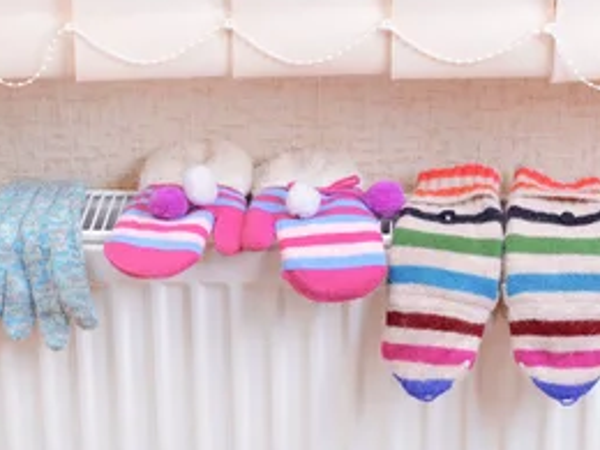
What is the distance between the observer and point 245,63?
1.29 m

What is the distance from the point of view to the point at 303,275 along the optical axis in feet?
4.13

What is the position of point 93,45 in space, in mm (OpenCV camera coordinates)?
(-167, -146, 1283)

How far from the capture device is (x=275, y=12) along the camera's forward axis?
1.29m

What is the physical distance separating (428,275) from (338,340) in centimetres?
12

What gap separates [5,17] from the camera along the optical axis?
129cm

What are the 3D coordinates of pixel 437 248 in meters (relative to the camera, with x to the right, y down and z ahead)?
(0.11, 0.02, 1.28)

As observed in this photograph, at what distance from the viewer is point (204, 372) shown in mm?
1360

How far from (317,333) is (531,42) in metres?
0.30

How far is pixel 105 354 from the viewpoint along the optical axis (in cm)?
136

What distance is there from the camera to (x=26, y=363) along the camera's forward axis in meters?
1.36

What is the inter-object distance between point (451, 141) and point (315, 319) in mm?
203

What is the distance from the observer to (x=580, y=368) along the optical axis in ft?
4.17

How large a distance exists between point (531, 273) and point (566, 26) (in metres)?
0.20

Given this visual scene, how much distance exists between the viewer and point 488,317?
4.22 ft

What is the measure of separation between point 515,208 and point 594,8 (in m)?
0.17

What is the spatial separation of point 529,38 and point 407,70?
10 centimetres

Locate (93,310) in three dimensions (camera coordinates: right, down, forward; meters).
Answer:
(-0.17, 0.07, 1.31)
